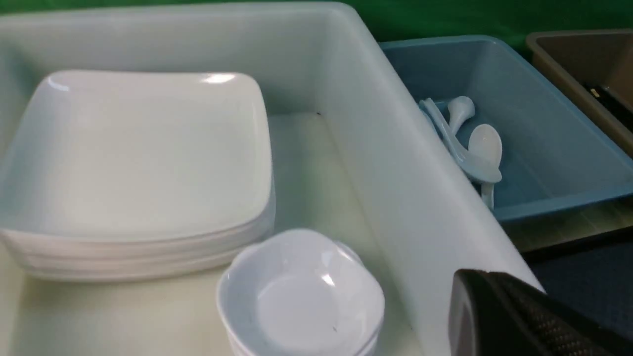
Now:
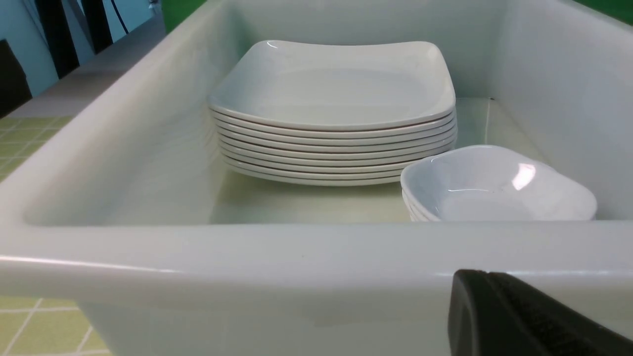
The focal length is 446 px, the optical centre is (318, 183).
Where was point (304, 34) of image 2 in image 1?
[104, 59]
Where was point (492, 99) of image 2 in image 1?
[318, 113]
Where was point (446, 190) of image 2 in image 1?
[262, 283]
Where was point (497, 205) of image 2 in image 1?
[308, 294]
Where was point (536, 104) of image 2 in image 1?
[351, 145]
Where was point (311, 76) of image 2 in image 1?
[118, 123]
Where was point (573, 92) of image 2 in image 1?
[378, 156]
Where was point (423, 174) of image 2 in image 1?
[239, 275]
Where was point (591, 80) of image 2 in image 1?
[390, 155]
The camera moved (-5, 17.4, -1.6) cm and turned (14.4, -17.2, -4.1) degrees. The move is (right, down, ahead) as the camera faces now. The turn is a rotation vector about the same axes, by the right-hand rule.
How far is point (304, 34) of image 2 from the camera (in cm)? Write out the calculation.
Match in image 1: (104, 59)
Lens distortion: small
With the camera's turn undone = (104, 59) rotated by (-14.4, 17.2, 4.1) degrees = (261, 172)
Shift in y = 172 - 34 = 138 px
Pixels from centre = 172 - 183 = -11 px
Depth = (focal length × move down - pixels from centre × move ahead) / shift = (446 × 17.4 - (-11) × (-1.6)) / 138 = (7760.4 - 17.6) / 138 = 7742.8 / 138 = 56.1 cm
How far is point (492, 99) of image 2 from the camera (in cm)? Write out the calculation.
Match in image 1: (318, 113)
Lens distortion: small
With the camera's turn undone = (318, 113) rotated by (-14.4, 17.2, 4.1) degrees = (457, 231)
Shift in y = 231 - 99 = 132 px
Pixels from centre = 231 - 183 = 48 px
Depth = (focal length × move down - pixels from centre × move ahead) / shift = (446 × 17.4 - 48 × (-1.6)) / 132 = (7760.4 - (-76.8)) / 132 = 7837.2 / 132 = 59.4 cm
